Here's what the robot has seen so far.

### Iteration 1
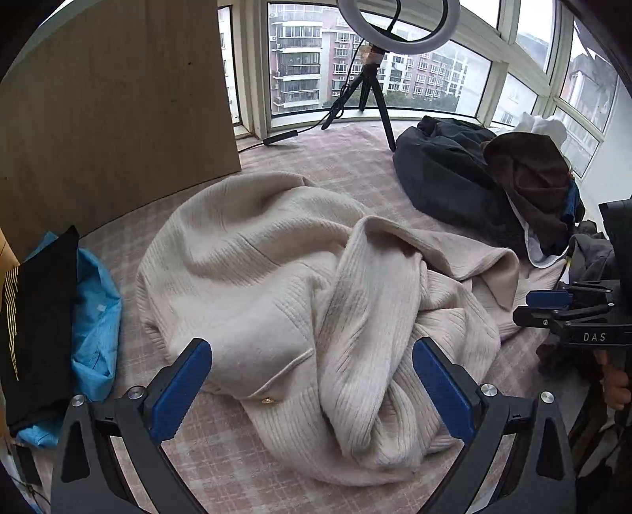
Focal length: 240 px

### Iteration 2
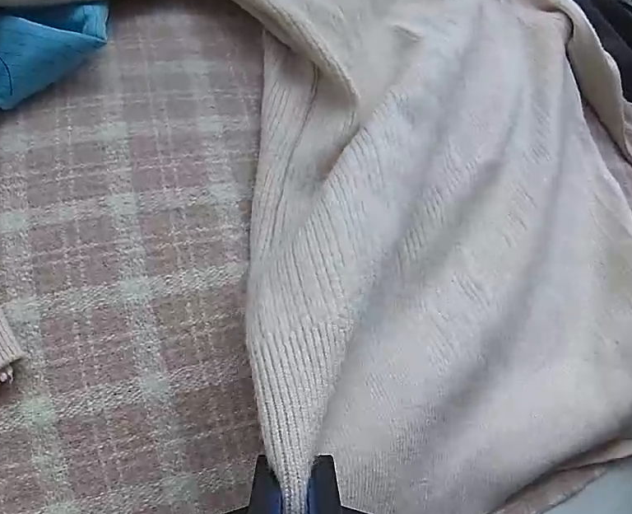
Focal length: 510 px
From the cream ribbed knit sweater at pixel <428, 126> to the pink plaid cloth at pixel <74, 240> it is 18 centimeters.
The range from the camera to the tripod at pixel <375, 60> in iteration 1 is 34 centimeters.
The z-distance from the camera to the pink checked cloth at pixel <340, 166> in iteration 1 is 38 centimeters.
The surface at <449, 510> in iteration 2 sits 19 centimeters from the camera.
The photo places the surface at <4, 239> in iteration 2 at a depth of 18 centimeters.
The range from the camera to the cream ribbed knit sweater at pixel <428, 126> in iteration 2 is 26 centimeters.
